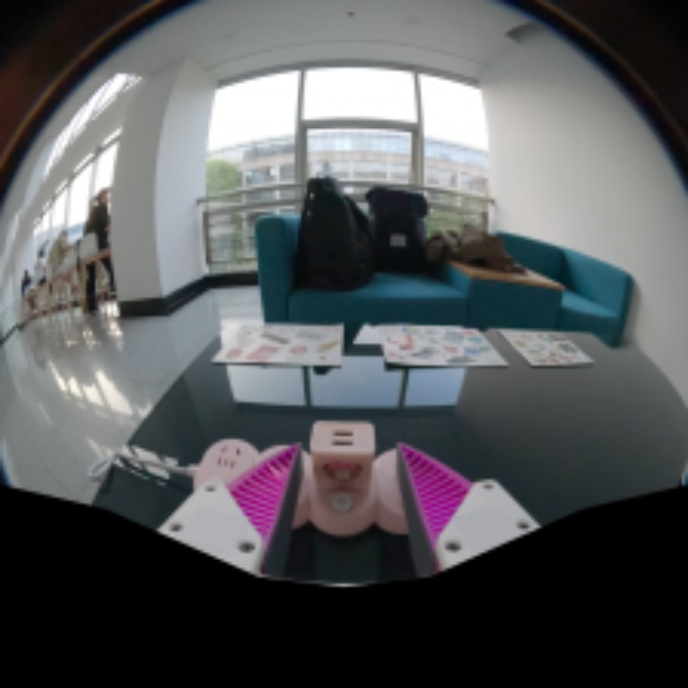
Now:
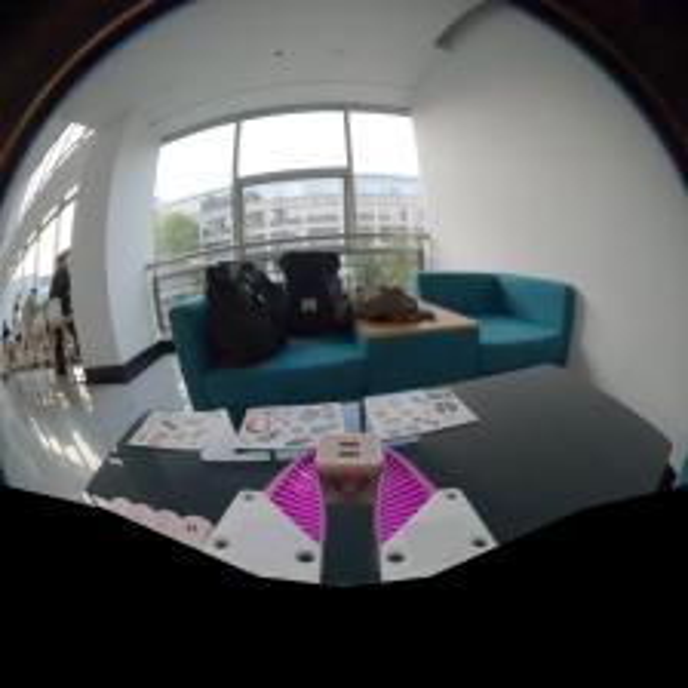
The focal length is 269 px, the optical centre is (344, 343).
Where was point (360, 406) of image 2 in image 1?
[499, 335]
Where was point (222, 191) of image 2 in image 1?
[285, 132]
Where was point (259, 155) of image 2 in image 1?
[326, 101]
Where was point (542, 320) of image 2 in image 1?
[603, 301]
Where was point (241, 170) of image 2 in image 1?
[305, 114]
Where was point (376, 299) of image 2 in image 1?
[477, 242]
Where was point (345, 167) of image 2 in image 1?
[415, 123]
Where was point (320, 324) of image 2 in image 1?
[407, 262]
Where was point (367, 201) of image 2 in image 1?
[435, 158]
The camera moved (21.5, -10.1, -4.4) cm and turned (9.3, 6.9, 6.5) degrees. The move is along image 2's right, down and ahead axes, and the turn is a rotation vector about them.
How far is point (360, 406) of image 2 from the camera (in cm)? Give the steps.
Match in image 1: (499, 335)
Lens distortion: too large to triangulate
Estimated depth ≈ 55.0 cm
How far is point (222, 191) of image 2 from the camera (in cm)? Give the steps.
Match in image 1: (285, 132)
Lens distortion: too large to triangulate
Estimated depth ≈ 241.6 cm
